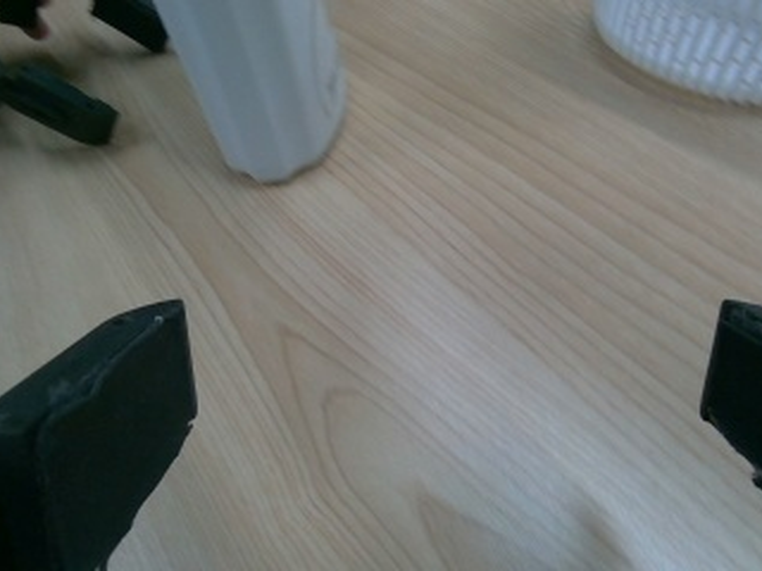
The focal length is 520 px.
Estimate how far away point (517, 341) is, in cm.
16.5
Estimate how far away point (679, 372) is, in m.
0.154
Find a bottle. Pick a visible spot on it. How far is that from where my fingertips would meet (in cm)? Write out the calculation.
Where the fingertips would meet: at (442, 315), depth ≈ 11.2 cm
Bottle: at (255, 46), depth ≈ 17.3 cm
Ahead = object depth - fingertip depth = 17.3 - 11.2 = 6.1 cm
Right of the fingertips ≈ -5.8 cm
Down from the fingertips ≈ -8.7 cm
Total distance = √(ahead² + right² + down²) = √(6.1² + (-5.8)² + (-8.7)²) = 12.1 cm
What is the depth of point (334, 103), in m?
0.224
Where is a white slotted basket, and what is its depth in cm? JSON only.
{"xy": [760, 53], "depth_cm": 19.6}
